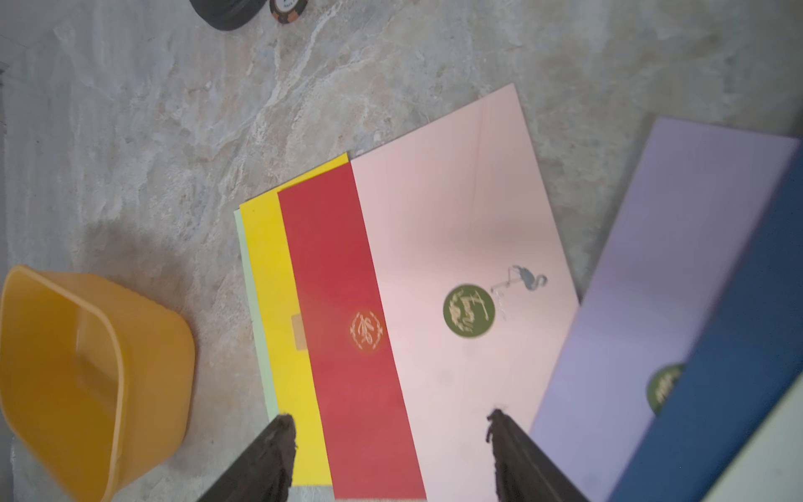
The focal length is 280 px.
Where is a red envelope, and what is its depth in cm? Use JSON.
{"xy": [348, 279], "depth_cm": 21.1}
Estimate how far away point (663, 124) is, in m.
0.140
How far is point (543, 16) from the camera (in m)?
0.161
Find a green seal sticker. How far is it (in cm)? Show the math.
Position in the image: (469, 310)
Opposite edges: (443, 311), (495, 311)
Size in the image = 495 - 443 = 52 px
Actual size ≈ 3.1 cm
Distance = focal length · actual size / size in the image = 280 · 3.1 / 52 = 16.7 cm
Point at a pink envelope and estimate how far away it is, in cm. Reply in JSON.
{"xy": [456, 226], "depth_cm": 17.9}
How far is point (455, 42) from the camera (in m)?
0.180
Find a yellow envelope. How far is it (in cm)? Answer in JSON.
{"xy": [266, 260], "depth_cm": 24.3}
